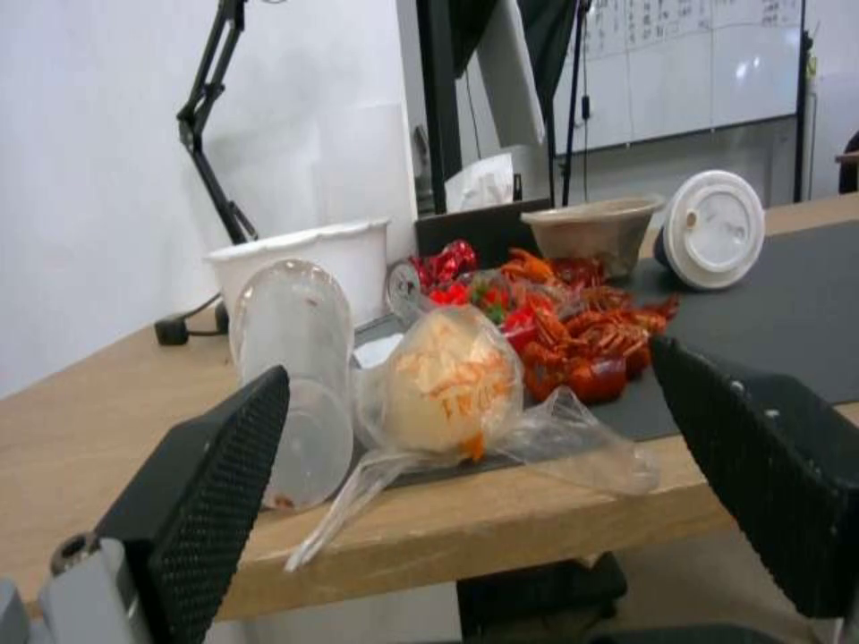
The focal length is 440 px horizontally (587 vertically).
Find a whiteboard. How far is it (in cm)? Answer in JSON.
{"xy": [669, 65], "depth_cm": 247.5}
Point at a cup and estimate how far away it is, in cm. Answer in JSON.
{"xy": [291, 320], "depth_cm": 25.9}
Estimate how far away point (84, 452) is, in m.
0.34
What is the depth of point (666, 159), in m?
2.93
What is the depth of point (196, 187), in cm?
81.0
